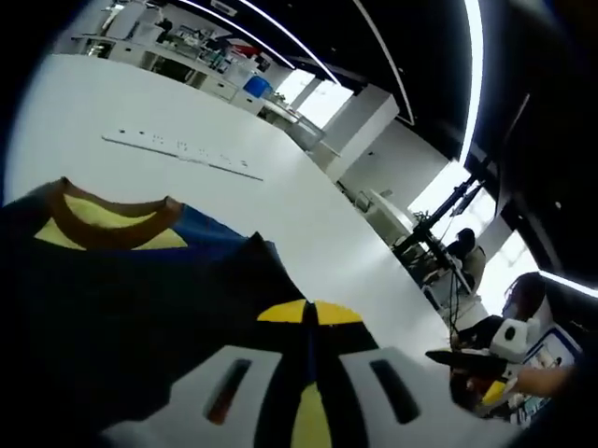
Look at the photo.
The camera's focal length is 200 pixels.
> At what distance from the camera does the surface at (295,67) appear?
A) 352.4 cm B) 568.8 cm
B
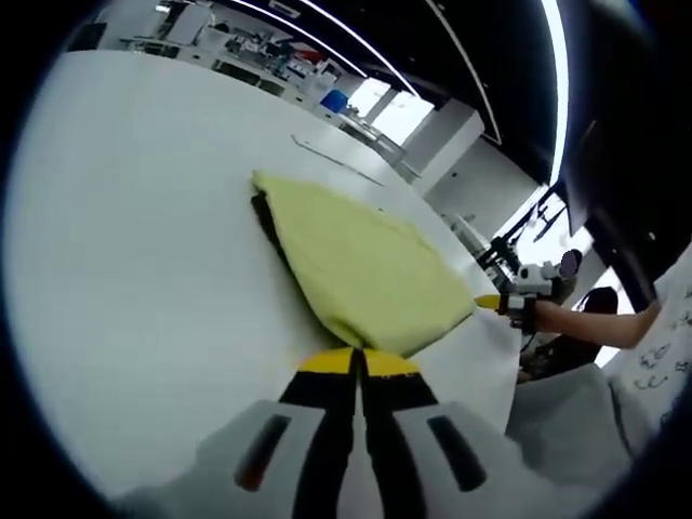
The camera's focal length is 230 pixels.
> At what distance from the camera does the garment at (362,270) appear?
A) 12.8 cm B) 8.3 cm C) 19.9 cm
C
